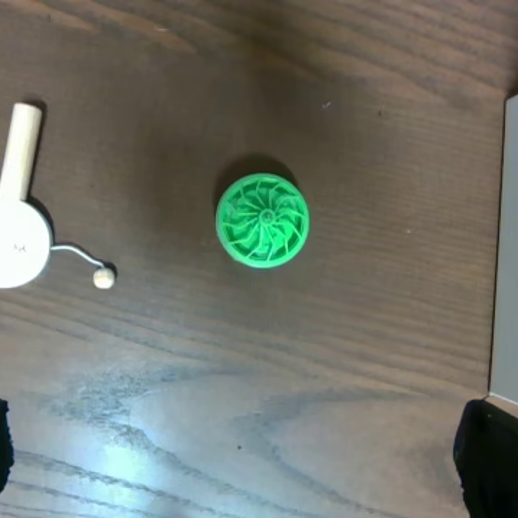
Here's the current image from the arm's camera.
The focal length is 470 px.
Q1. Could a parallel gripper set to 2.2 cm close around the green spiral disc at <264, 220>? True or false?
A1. false

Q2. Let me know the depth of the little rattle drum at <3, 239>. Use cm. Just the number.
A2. 25.8

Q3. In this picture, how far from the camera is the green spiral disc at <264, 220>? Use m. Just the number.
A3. 0.252

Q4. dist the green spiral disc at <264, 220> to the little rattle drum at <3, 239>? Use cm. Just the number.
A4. 14.4

